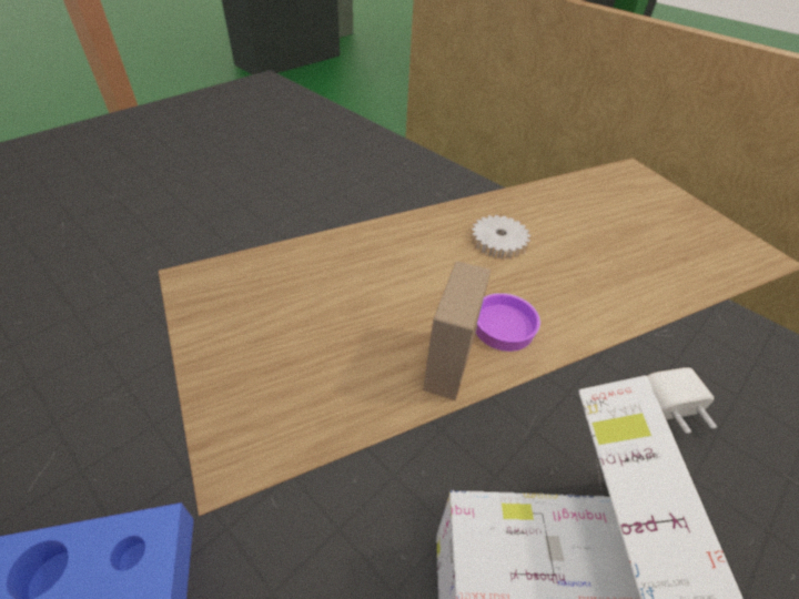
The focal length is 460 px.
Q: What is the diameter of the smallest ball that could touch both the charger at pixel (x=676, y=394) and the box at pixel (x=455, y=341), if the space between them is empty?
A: Roughly 12 centimetres
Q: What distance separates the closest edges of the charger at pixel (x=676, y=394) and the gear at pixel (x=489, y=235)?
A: Roughly 15 centimetres
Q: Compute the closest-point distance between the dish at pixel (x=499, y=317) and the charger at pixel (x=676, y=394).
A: Roughly 8 centimetres
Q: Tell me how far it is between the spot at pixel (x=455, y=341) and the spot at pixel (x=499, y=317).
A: Roughly 11 centimetres
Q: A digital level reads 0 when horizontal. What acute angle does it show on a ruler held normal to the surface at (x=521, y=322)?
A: Roughly 90°
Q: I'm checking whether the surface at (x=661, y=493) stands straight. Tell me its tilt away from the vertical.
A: Roughly 63°
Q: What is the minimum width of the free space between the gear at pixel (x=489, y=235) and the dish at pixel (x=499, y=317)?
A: Roughly 6 centimetres
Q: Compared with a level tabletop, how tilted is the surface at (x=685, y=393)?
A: Roughly 0°
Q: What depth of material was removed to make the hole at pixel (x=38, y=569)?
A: Roughly 2 centimetres
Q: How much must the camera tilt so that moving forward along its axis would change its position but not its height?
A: Roughly 45°
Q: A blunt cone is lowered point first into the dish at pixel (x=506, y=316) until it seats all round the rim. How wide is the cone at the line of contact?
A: Roughly 5 centimetres
